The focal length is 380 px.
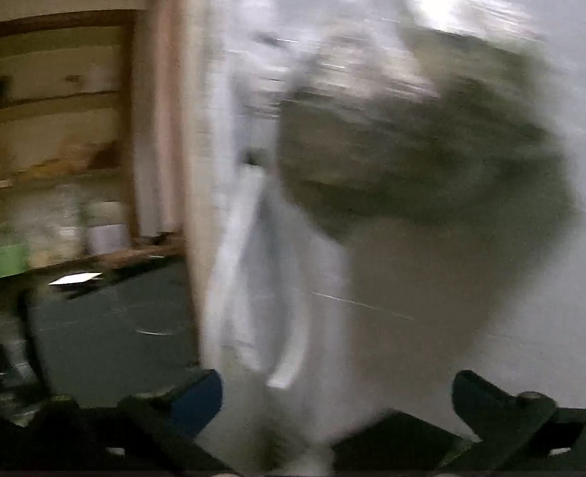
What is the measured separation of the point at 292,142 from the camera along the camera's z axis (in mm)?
292

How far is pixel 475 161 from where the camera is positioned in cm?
25.4

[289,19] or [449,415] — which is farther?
[289,19]

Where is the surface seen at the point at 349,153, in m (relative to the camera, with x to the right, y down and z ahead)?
(0.040, -0.063, 0.271)

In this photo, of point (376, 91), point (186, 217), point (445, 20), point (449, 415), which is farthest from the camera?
point (186, 217)

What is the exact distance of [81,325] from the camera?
82.2 cm

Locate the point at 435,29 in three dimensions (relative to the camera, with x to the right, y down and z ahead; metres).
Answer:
(0.087, -0.139, 0.208)

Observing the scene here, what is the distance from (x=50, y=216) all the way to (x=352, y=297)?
1587 mm

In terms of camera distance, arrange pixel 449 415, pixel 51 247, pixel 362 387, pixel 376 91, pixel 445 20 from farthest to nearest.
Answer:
pixel 51 247, pixel 362 387, pixel 449 415, pixel 376 91, pixel 445 20

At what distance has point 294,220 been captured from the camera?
0.60 m

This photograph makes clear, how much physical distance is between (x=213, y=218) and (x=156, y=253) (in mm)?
416

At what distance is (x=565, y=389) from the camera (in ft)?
0.85

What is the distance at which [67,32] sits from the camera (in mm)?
1523

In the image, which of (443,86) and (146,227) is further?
(146,227)

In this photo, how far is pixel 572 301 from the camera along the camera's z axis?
25.5 centimetres

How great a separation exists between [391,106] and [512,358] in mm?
259

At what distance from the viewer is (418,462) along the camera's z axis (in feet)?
1.10

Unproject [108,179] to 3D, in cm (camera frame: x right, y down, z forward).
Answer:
(-88.1, -29.9, 165.4)

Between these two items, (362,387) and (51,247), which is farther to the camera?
(51,247)

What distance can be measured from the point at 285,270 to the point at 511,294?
0.40 metres

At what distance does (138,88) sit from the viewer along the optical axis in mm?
1598

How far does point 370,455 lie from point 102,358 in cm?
75.0

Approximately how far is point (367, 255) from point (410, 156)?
0.773ft
